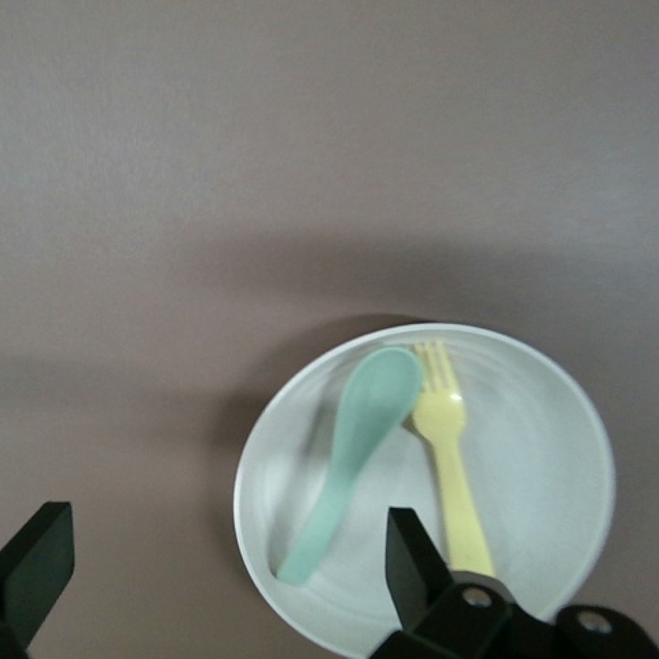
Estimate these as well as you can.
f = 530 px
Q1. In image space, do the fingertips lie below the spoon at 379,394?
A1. yes

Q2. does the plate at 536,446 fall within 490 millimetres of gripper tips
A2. yes

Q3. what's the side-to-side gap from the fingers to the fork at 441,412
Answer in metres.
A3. 0.10 metres right

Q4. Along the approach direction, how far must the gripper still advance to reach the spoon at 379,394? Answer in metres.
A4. 0.12 metres

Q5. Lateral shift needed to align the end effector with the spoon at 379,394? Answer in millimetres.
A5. 71 millimetres right

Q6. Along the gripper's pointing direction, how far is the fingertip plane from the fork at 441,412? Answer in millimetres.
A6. 118 millimetres

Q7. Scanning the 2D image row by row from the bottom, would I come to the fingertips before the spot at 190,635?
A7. no

